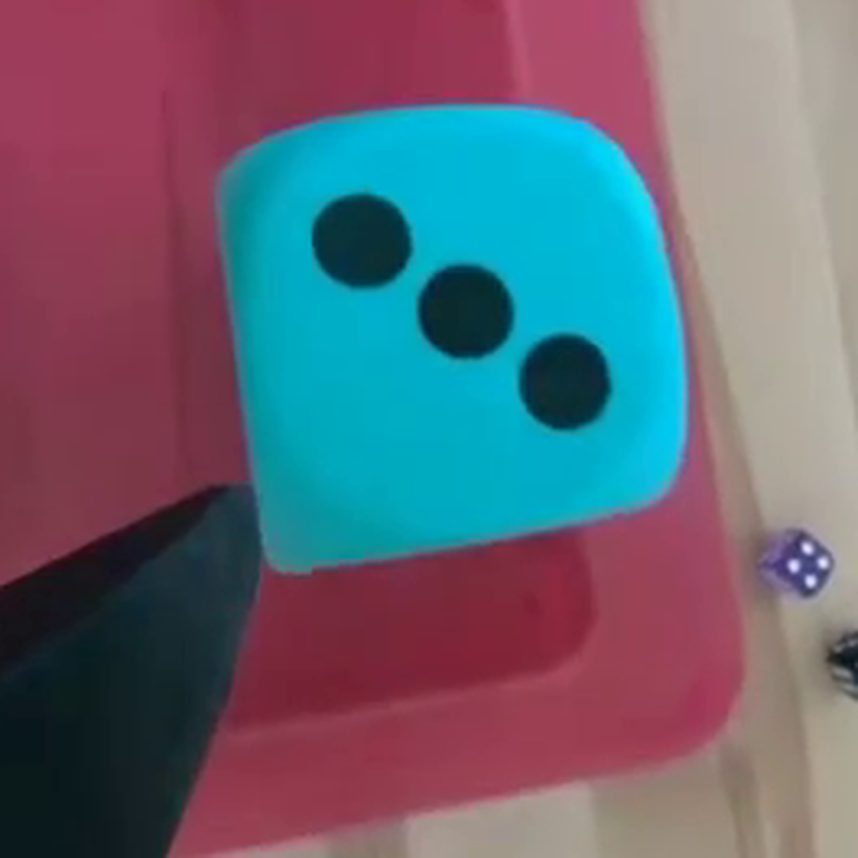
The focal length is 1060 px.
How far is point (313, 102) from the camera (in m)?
0.268
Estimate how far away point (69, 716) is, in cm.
7.4
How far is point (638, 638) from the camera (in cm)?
26.6
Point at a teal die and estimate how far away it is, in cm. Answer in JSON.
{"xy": [459, 346], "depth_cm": 18.3}
